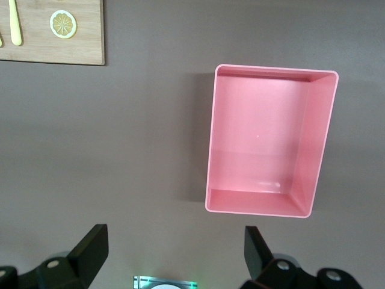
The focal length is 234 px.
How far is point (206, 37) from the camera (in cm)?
53.0
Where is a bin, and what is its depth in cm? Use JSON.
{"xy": [259, 201], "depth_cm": 57.1}
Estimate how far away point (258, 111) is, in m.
0.567
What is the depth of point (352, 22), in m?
0.508
